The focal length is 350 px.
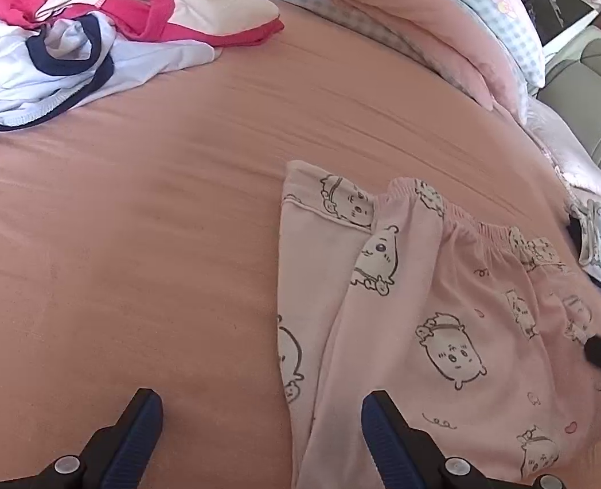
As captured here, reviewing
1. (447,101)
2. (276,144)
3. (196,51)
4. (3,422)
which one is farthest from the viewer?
(447,101)

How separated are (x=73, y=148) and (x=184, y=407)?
16.7cm

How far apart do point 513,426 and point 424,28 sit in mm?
757

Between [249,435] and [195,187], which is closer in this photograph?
[249,435]

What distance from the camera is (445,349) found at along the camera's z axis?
171mm

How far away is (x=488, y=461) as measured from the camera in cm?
13.6

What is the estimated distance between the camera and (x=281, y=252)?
0.176 m

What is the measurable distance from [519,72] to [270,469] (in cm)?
93.5

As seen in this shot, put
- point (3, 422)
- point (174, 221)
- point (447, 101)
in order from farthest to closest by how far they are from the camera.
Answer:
point (447, 101) → point (174, 221) → point (3, 422)

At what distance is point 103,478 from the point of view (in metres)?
0.056

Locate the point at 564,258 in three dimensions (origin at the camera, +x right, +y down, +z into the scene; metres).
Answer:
(0.352, 0.001, 0.376)

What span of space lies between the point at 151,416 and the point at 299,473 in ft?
0.187

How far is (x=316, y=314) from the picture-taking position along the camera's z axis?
0.158m

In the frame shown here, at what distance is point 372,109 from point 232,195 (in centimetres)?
24.6

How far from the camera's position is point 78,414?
0.320 feet

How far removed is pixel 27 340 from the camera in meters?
0.106

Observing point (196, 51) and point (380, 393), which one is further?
point (196, 51)

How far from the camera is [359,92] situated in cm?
39.6

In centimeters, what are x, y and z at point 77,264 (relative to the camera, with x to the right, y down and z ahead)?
(-9.8, 0.6, 13.5)

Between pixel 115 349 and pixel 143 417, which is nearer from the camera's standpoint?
pixel 143 417

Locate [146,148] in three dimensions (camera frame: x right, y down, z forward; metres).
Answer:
(-0.092, -0.062, 0.200)

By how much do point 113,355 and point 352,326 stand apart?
0.100 meters

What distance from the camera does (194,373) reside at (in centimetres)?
12.6
